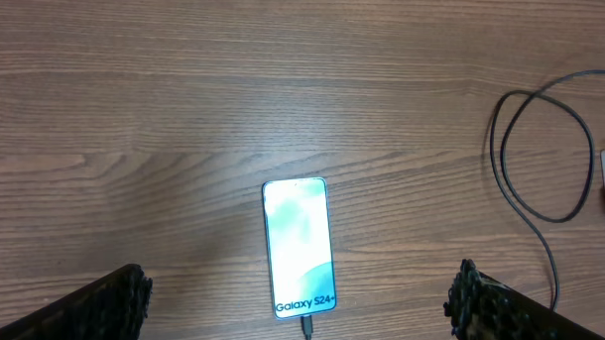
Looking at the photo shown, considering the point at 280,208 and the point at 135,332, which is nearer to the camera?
the point at 135,332

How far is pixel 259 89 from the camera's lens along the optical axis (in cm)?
38.5

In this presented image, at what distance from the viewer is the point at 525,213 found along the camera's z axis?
1.532ft

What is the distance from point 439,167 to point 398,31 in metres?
0.193

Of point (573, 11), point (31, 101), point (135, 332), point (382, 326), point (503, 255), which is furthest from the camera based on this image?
point (573, 11)

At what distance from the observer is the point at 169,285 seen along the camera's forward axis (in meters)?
0.349

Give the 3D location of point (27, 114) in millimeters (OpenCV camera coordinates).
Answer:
(-281, -57, 328)

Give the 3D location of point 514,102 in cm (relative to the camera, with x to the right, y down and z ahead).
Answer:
(31.4, -10.0, 47.3)

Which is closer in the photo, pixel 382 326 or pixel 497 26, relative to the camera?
pixel 382 326

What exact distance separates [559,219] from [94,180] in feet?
2.053

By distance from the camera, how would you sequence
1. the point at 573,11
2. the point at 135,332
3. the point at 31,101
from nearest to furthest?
the point at 135,332 < the point at 31,101 < the point at 573,11

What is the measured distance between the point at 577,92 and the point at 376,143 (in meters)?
0.364

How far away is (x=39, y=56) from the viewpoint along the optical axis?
0.333 m

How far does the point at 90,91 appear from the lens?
342 millimetres

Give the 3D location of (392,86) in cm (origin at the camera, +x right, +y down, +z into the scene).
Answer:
(11.9, -11.1, 42.7)

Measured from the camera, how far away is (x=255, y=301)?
36.9cm

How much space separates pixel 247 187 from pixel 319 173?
89 millimetres

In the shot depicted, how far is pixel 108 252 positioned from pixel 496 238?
49.1 centimetres

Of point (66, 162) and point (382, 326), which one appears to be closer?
point (66, 162)

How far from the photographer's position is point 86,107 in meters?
0.341

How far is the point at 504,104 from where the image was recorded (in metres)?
0.469

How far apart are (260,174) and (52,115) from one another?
0.737ft

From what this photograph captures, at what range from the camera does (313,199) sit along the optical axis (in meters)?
0.383
